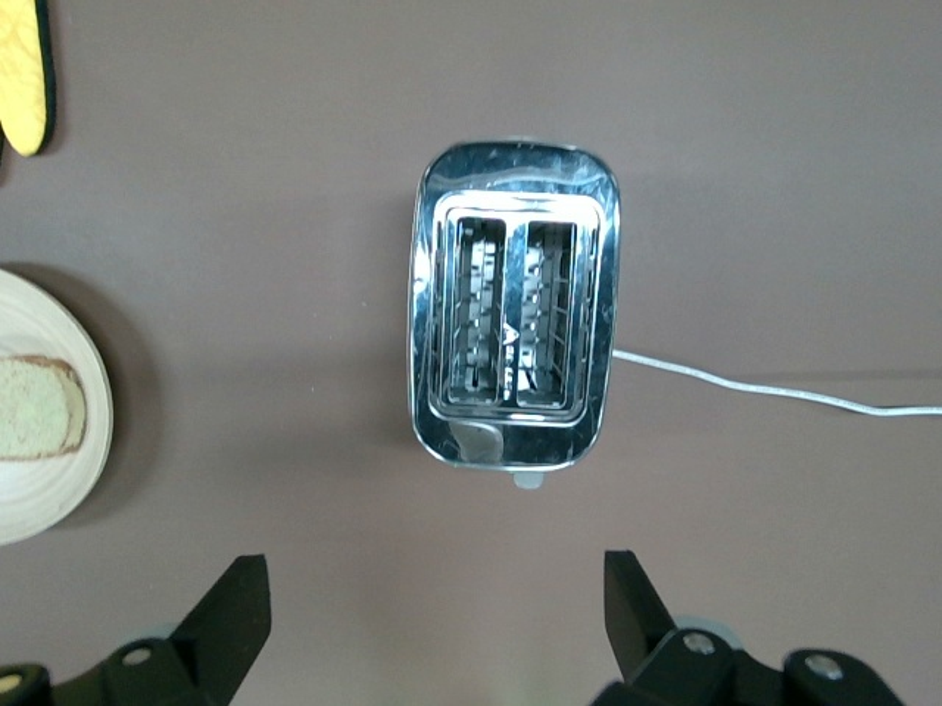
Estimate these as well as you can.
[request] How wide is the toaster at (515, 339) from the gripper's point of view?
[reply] 152mm
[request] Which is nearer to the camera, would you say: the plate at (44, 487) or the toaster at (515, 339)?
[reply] the toaster
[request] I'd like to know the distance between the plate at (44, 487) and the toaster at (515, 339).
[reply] 554mm
